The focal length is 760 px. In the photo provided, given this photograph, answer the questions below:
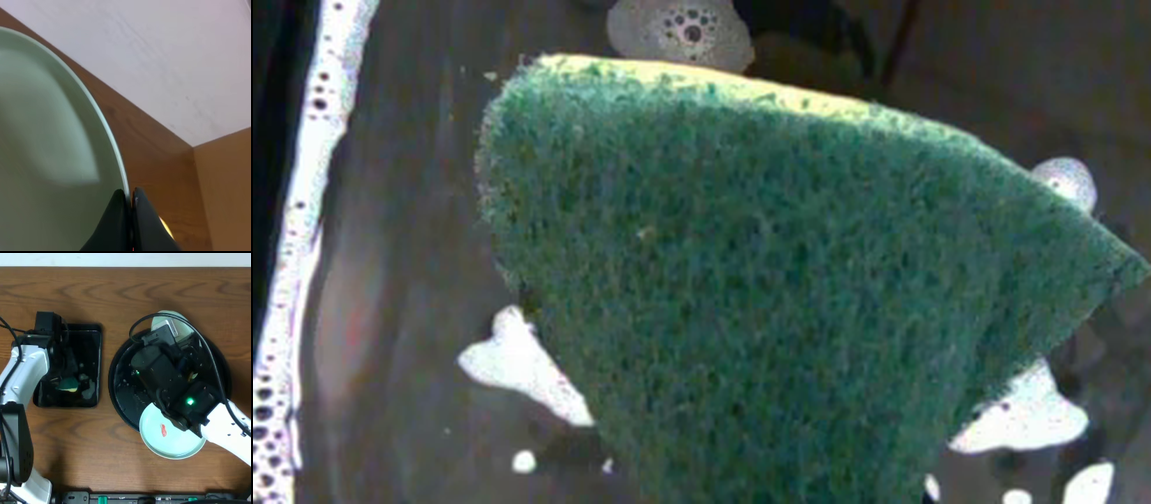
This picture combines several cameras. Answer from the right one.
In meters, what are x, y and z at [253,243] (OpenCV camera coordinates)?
(-0.067, -0.002, 0.123)

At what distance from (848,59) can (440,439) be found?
0.318 feet

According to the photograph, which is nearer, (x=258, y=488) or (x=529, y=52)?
(x=529, y=52)

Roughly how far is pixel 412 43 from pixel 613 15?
0.031m

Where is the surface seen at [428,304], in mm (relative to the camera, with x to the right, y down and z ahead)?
(-45, 9, 134)

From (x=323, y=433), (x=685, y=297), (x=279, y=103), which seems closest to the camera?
(x=685, y=297)

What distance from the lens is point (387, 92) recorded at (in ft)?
0.401

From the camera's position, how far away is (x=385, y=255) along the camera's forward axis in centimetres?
13.1

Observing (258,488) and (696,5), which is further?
(258,488)

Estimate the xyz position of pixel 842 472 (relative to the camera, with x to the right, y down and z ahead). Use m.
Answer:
(0.013, 0.019, 0.067)

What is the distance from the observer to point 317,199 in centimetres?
12.6

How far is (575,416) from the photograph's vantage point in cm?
14.1

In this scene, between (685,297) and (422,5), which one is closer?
(685,297)

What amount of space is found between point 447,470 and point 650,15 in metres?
0.088

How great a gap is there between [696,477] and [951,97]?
0.267 feet

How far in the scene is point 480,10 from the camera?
4.67 inches

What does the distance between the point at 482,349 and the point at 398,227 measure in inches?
0.97

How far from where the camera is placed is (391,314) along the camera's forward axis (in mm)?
134

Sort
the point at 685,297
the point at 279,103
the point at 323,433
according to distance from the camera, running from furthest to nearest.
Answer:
1. the point at 323,433
2. the point at 279,103
3. the point at 685,297

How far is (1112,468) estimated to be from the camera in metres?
0.143

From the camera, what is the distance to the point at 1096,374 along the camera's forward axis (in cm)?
13.7

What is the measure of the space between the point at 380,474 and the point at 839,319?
0.357 ft

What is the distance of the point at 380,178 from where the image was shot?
126 millimetres
